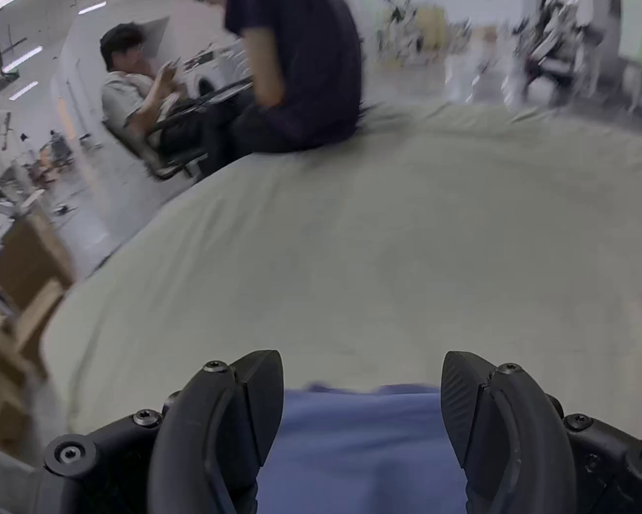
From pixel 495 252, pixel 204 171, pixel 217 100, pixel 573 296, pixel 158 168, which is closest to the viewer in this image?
pixel 573 296

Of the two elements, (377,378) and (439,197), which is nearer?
(377,378)

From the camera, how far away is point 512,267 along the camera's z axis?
1.014ft

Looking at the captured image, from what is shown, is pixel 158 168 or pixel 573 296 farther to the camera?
pixel 158 168

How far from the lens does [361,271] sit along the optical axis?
365 mm

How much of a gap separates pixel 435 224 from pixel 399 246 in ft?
0.25

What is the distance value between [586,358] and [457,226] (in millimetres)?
267

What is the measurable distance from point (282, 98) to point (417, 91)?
11.818ft

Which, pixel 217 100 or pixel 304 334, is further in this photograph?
pixel 217 100

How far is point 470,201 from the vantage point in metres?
0.43

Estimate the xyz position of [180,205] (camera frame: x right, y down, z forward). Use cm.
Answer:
(-35.5, -12.0, 63.7)

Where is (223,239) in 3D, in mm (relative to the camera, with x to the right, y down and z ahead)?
(-178, -29, 491)

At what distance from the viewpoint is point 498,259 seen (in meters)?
0.33

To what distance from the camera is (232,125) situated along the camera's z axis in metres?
0.77

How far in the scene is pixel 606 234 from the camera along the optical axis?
29.4cm

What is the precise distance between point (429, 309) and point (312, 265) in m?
0.17

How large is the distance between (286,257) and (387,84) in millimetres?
4590

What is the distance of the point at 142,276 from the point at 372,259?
0.42 m

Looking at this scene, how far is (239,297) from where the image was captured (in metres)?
0.38

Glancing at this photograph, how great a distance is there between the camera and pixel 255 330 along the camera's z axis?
0.33 meters

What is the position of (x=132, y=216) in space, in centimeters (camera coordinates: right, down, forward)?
(-114.2, -20.9, 143.8)

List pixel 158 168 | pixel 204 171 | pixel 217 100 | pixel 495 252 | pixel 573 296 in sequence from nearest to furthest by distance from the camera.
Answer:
pixel 573 296 < pixel 495 252 < pixel 217 100 < pixel 204 171 < pixel 158 168

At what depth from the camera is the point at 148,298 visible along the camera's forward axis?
42.1cm
